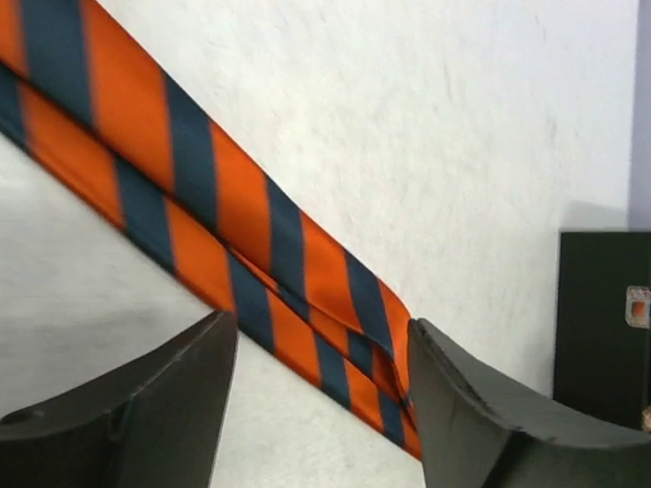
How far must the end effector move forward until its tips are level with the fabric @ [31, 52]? 0.063 metres from the fingertips.
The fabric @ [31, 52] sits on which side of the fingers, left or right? For the fabric @ [31, 52], it's left.
